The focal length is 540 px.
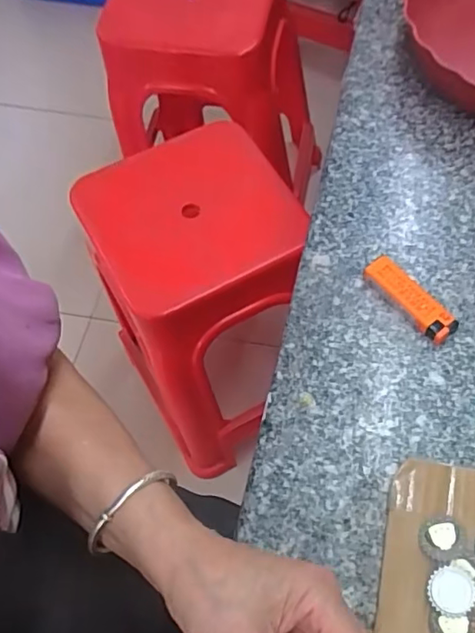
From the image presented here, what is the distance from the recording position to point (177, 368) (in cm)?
82.5

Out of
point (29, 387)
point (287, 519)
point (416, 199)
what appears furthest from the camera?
point (416, 199)

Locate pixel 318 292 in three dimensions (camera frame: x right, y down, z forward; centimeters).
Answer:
(6.4, -1.6, 41.9)

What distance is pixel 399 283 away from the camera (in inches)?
15.74

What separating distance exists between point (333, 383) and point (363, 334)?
0.05 meters

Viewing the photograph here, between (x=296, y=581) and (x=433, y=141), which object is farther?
(x=433, y=141)

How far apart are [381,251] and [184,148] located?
52.1cm

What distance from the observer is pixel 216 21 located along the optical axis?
42.96 inches

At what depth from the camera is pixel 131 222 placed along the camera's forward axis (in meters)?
0.90

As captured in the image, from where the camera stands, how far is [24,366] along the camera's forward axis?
0.966ft

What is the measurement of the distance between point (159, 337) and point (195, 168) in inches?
10.45

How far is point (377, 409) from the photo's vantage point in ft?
1.19

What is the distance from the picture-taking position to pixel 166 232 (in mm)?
914

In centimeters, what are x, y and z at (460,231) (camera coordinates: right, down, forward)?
(18.0, -6.7, 43.1)

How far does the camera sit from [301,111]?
1514mm

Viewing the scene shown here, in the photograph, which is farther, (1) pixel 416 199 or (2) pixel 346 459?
(1) pixel 416 199

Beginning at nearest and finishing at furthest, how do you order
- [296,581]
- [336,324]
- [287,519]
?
[296,581], [287,519], [336,324]

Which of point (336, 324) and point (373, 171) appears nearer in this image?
point (336, 324)

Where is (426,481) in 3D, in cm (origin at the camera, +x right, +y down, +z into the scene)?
(12.0, 10.5, 31.9)

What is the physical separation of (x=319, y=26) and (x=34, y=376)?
151.1cm

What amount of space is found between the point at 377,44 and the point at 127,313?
0.45 m

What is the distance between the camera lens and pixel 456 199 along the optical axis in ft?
1.47

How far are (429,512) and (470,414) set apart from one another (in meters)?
0.08
